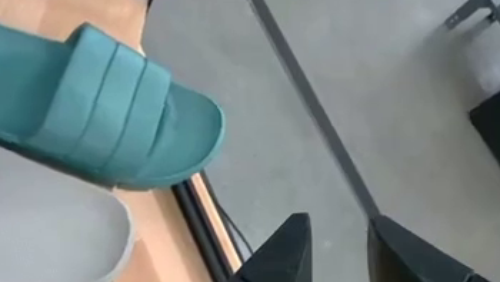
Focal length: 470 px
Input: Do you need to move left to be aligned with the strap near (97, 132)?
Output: yep
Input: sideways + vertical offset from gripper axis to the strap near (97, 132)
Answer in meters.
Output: 0.153 to the left; 0.043 down
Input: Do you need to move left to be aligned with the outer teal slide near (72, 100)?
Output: yep
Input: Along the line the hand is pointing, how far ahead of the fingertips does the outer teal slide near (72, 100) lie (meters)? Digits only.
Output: 0.204
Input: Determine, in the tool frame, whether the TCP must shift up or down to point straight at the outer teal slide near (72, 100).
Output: down
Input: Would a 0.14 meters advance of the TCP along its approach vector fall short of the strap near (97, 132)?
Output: yep
